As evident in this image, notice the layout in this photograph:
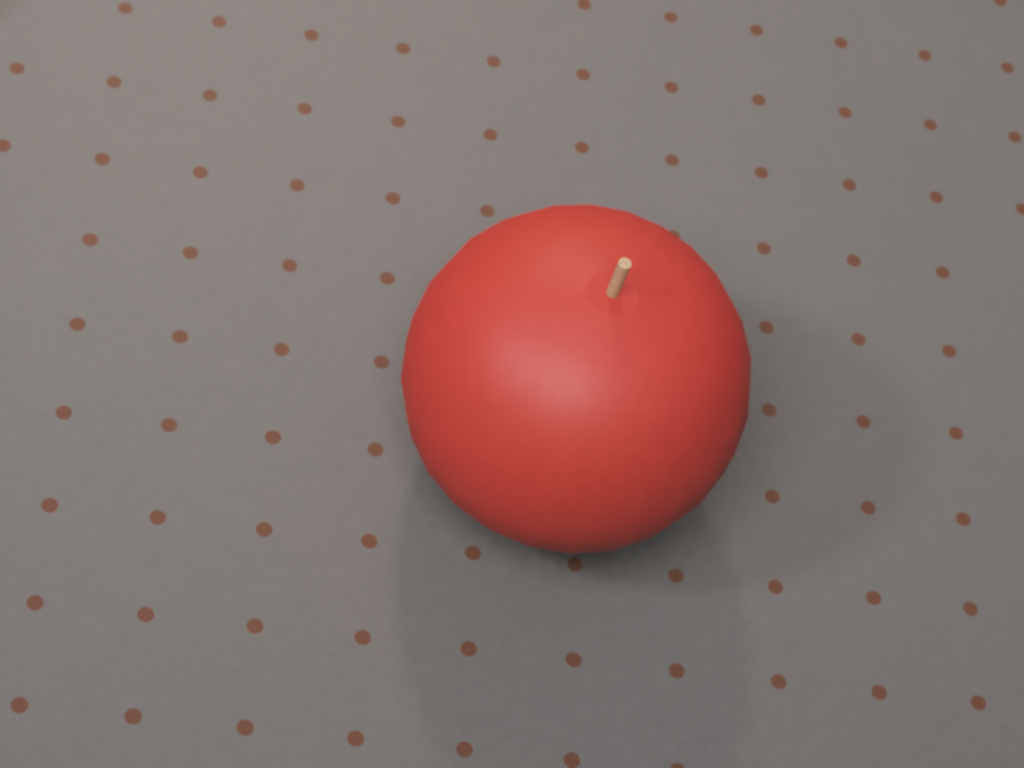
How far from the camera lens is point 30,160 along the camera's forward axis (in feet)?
1.619

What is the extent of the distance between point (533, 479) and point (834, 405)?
10.2 cm

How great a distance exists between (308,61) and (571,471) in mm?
146

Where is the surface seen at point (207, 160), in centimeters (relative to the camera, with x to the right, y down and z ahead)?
(-6.8, -5.0, 50.2)

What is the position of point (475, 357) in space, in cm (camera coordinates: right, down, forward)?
(-0.7, -0.5, 42.5)

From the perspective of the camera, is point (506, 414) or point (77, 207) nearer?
point (506, 414)

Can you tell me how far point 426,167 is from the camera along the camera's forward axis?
0.513 metres

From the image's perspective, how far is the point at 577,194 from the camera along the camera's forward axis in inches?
20.36

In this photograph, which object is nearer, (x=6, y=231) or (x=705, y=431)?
(x=705, y=431)

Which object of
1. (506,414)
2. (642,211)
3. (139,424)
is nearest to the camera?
(506,414)

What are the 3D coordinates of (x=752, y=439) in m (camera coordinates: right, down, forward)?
(0.052, 0.012, 0.493)

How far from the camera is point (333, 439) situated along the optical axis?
18.62 inches

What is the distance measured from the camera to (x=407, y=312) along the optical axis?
0.492m

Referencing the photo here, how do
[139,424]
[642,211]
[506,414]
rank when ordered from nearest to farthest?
[506,414]
[139,424]
[642,211]

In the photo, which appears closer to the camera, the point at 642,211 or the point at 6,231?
the point at 6,231

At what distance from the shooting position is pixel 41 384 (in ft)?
1.530

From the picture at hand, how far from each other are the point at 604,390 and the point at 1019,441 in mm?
129

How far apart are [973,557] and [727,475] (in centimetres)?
5.6

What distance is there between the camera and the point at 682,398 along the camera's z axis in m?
0.425

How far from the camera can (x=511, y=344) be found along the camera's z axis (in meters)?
0.422

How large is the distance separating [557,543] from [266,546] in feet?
0.200

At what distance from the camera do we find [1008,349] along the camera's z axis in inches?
20.40
